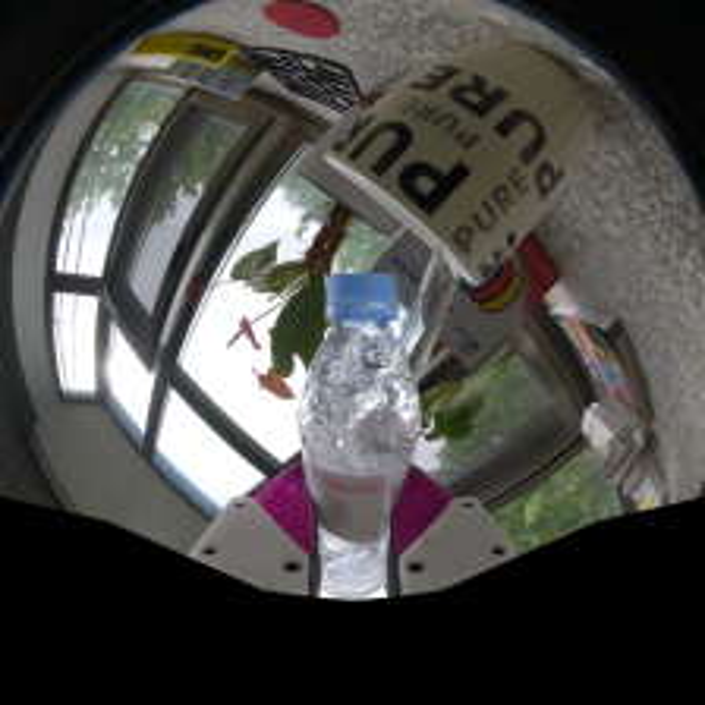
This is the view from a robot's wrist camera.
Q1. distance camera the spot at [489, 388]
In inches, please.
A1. 13.4 in

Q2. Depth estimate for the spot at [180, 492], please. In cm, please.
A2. 147.5 cm

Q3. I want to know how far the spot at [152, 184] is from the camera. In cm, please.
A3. 70.5 cm

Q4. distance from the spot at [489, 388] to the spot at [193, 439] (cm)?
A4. 139.6 cm

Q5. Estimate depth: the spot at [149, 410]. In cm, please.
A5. 121.1 cm

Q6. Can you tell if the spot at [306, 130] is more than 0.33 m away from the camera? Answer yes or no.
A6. yes

